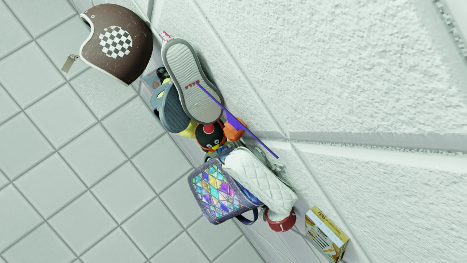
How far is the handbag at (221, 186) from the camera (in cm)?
97.1
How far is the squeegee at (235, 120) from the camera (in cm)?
81.7
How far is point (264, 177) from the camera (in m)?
0.790
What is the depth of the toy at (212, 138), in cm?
98.7
